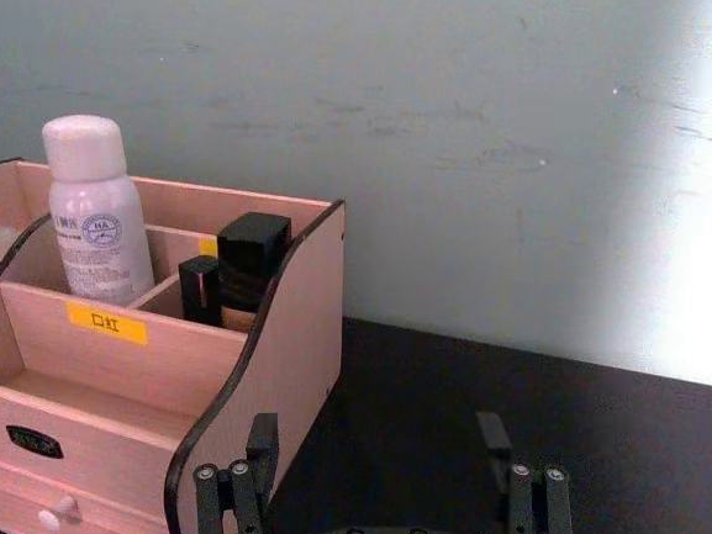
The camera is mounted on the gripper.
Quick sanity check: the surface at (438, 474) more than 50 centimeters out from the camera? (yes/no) no
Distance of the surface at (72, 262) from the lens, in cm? 25.5 centimeters
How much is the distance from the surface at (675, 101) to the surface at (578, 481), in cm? 25.0 centimeters
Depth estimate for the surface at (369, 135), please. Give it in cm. 38.4 centimeters
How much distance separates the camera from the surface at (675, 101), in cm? 31.8 centimeters
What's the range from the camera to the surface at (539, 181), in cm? 36.3 centimeters
